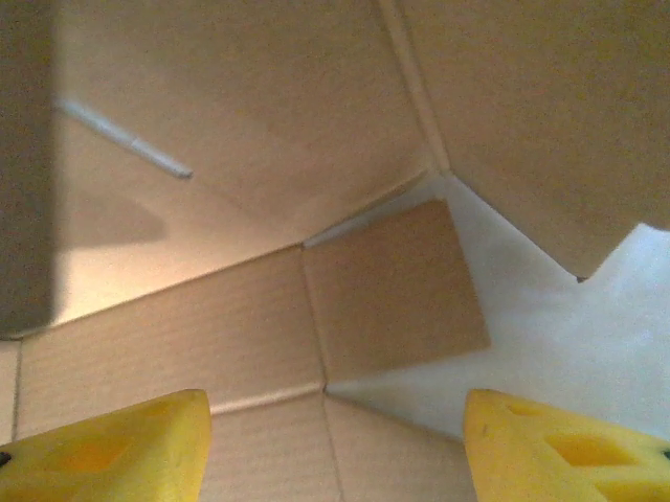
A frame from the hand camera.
Say the depth of pixel <270, 303>. Report lengths in cm. Round it.
14cm
Tell me which of pixel <414, 192> and pixel <475, 459> is more distant from the lens.
pixel <414, 192>
camera distance: pixel <218, 428> less than pixel <459, 450>? Write 1 for yes and 0 for no.
0
Tell me the distance from the viewpoint to pixel <333, 358>. Report lengths in cm. Round it.
13cm
Pixel <288, 337> — depth, in cm? Round it.
14cm
Tell me the distance between pixel <475, 459> and pixel <218, 428>. Report lengths in cm. Round it.
9cm
